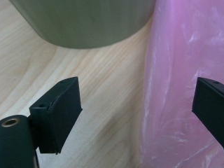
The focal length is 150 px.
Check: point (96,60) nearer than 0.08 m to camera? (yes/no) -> no
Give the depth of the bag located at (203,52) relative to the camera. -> 15.2 cm
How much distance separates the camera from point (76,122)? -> 13.0 cm
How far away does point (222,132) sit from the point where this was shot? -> 7.0 cm
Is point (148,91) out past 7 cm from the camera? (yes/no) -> yes
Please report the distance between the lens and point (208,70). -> 13.8 cm
